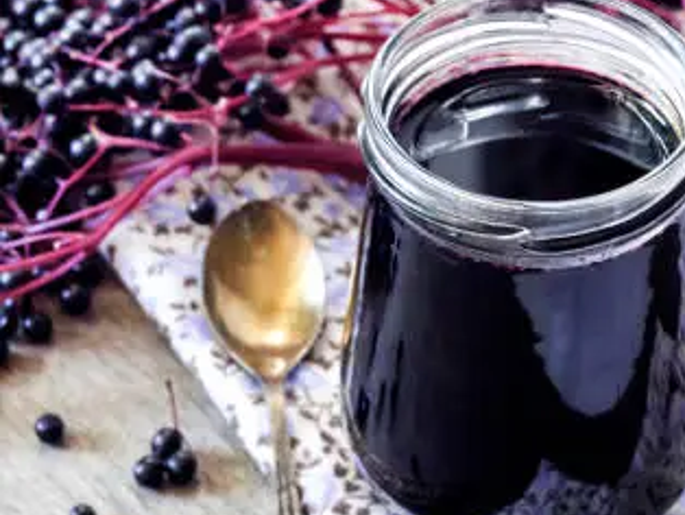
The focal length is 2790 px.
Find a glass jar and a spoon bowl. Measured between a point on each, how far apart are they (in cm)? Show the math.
Glass jar: pixel (526, 284), depth ≈ 49.1 cm
Spoon bowl: pixel (265, 289), depth ≈ 59.3 cm
Difference across the image ≈ 5.3 cm
Depth difference = 59.3 - 49.1 = 10.2 cm
Total distance = sqrt(difference across the image^2 + depth difference^2) = sqrt(5.3^2 + 10.2^2) = 11.5 cm
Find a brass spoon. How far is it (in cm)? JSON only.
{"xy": [273, 345], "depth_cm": 58.4}
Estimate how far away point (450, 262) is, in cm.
49.4
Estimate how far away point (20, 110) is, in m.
0.606
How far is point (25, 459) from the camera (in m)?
0.574
